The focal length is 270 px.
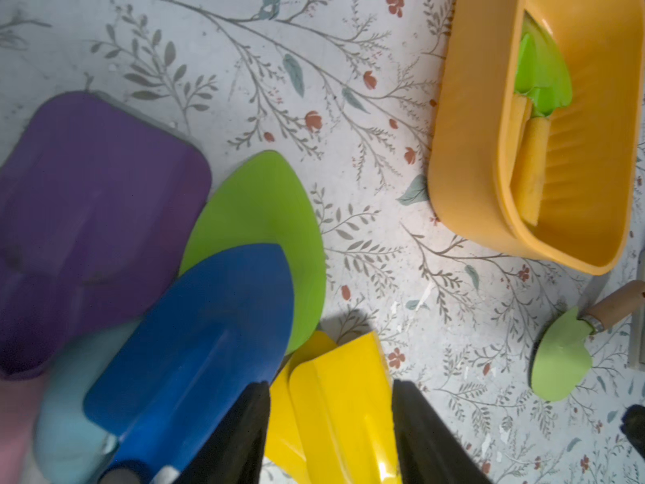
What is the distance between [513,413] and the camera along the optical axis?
0.811 ft

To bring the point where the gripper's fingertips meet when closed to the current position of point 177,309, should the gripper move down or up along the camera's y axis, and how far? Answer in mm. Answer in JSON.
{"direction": "up", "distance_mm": 23}

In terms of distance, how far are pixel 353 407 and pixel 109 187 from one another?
154 mm

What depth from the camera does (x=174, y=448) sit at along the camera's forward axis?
115mm

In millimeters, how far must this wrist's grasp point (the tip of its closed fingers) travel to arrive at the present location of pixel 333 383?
56

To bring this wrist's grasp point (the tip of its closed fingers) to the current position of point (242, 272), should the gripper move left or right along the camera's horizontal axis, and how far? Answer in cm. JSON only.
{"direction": "left", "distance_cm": 3.9}

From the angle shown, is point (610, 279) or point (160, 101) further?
point (610, 279)

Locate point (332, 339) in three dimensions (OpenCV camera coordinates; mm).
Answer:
(6, 58, 171)

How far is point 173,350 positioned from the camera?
0.115 m

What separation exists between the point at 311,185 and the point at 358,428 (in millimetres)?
132

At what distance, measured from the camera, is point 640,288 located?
0.955 feet

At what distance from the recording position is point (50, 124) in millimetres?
107

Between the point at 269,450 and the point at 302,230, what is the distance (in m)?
0.113

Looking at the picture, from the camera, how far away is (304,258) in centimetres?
14.4

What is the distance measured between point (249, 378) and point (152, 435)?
0.139 ft

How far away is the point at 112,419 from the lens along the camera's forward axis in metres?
0.109

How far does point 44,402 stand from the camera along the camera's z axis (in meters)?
0.101

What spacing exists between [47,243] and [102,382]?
0.178ft

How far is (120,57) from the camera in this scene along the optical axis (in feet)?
0.411

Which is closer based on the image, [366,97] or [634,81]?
[366,97]

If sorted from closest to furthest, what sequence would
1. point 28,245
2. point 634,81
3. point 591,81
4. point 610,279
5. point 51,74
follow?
point 28,245 < point 51,74 < point 634,81 < point 591,81 < point 610,279

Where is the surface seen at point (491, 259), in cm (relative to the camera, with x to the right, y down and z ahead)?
(14.8, 1.4, 23.5)

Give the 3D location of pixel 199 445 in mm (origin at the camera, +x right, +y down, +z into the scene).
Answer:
(-53, 82, 117)

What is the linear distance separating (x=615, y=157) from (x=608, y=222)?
5.1cm

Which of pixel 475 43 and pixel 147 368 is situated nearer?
pixel 147 368

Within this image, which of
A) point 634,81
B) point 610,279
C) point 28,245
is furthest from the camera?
point 610,279

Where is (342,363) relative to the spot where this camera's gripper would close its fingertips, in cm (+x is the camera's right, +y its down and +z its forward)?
(1.0, 1.3, 5.7)
